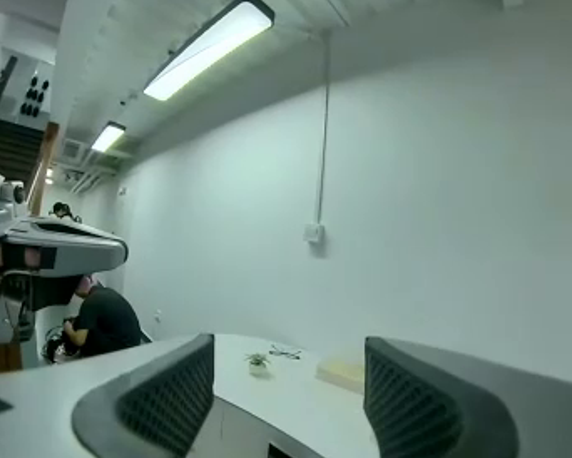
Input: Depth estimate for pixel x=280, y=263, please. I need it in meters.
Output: about 1.38 m
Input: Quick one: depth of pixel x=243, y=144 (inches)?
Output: about 67 in
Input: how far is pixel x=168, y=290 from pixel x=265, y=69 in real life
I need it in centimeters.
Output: about 205 cm
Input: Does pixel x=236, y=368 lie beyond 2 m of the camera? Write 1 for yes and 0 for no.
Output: 0
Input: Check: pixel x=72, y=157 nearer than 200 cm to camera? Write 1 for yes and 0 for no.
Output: 0
